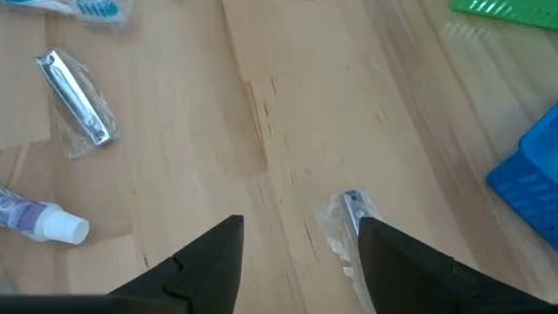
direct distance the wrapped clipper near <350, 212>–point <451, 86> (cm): 13.3
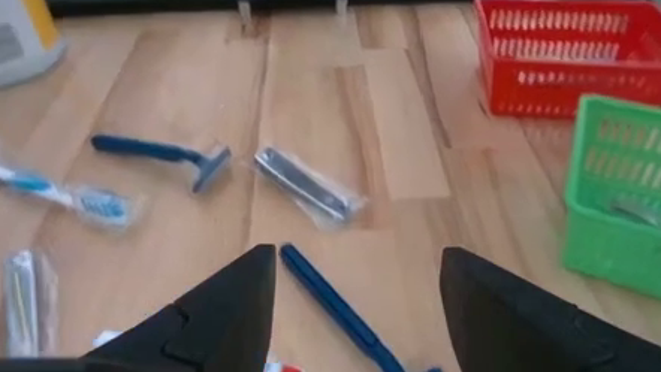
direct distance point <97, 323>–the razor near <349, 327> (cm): 13.6
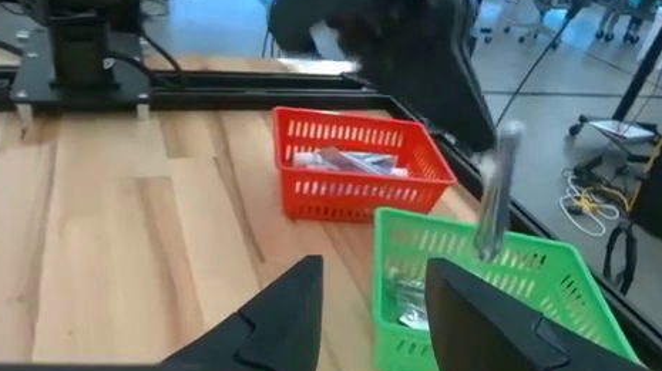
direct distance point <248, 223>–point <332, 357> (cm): 13.9
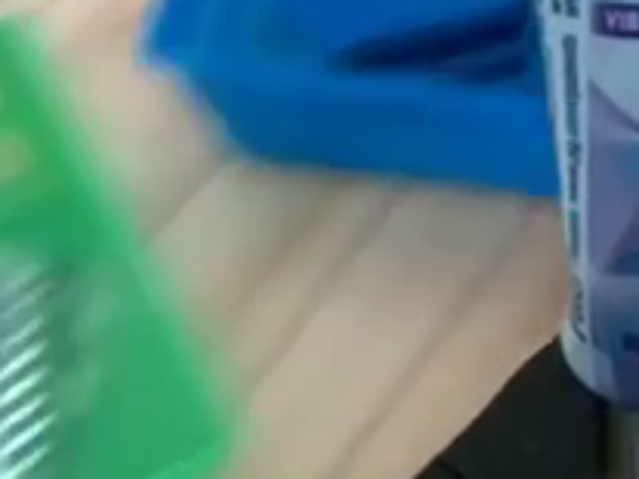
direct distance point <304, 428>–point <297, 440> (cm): 0.4
